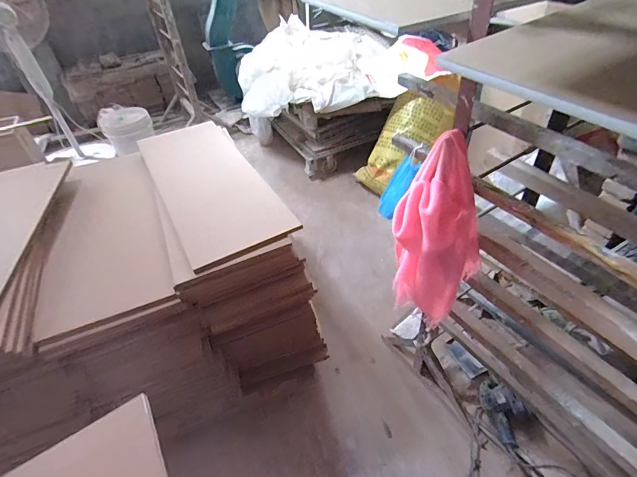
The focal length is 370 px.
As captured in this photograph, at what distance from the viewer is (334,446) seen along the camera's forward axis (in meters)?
1.32

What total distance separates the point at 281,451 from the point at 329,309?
2.171 ft

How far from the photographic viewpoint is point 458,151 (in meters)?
0.74

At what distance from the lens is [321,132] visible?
2.42 meters

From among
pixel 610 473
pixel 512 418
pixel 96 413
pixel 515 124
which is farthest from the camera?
pixel 512 418

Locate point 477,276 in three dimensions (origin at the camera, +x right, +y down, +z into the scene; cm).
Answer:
(42.9, 10.3, 96.9)

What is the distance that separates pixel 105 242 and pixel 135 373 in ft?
1.35

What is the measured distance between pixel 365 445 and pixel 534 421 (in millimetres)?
599

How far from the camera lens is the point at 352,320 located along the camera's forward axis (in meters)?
1.73

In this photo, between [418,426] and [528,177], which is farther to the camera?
[418,426]

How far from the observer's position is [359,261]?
2003mm

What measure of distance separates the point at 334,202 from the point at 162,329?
1384 mm

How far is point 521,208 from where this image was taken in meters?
0.74

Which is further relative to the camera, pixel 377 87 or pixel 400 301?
pixel 377 87

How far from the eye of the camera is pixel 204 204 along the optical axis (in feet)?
3.83

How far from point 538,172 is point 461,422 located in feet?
3.02

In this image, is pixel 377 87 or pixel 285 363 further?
pixel 377 87

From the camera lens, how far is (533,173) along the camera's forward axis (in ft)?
3.46

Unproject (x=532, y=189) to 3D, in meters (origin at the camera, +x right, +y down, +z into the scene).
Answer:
(0.646, -0.150, 1.070)

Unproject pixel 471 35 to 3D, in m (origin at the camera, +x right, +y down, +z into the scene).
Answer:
(0.267, -0.351, 0.623)

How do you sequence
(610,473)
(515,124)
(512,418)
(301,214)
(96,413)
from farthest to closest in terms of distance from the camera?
1. (301,214)
2. (512,418)
3. (96,413)
4. (610,473)
5. (515,124)

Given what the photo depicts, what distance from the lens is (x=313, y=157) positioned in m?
2.50

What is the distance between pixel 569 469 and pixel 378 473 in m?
0.60
